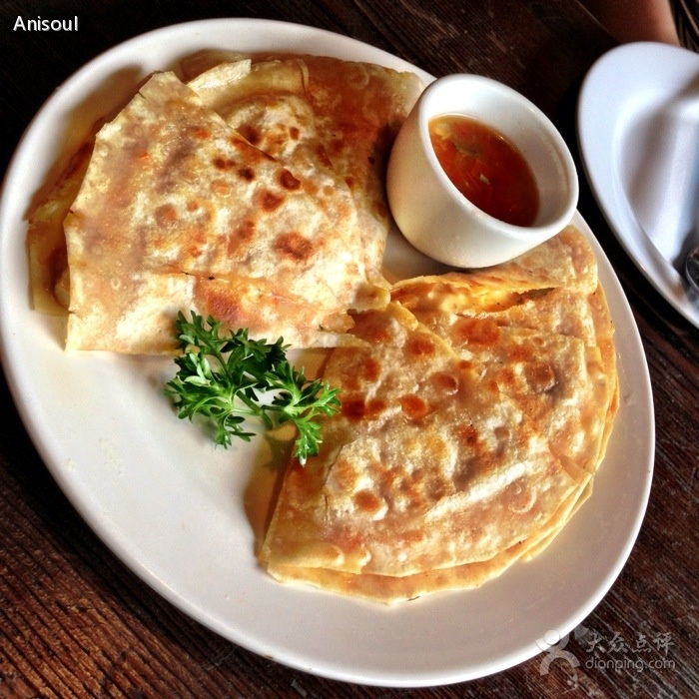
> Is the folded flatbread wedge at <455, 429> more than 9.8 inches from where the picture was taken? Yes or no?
Yes
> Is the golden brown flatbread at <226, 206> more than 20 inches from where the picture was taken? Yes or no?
No
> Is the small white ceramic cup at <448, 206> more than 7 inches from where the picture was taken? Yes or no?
Yes
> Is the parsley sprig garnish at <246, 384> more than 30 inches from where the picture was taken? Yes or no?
No
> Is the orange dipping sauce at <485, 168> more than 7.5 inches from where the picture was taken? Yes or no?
Yes
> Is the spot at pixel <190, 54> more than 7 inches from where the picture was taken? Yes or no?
Yes
